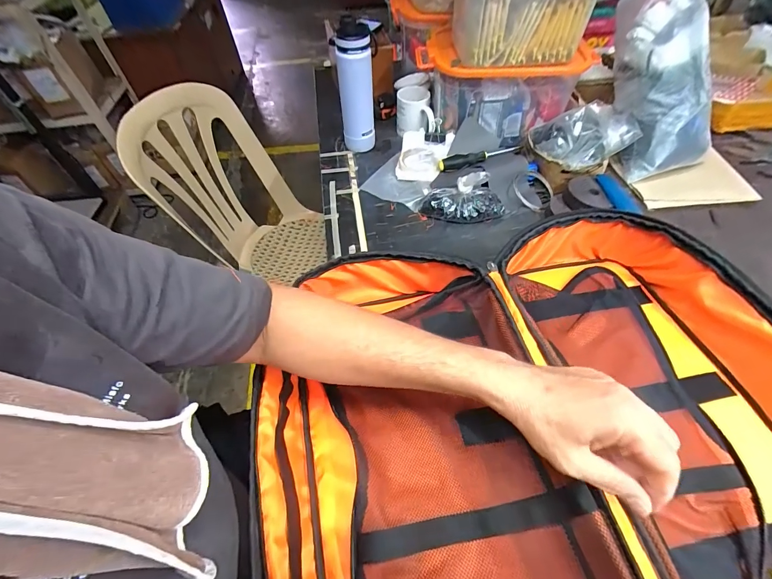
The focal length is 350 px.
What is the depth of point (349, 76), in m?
0.756
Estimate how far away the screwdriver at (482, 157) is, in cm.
80.3
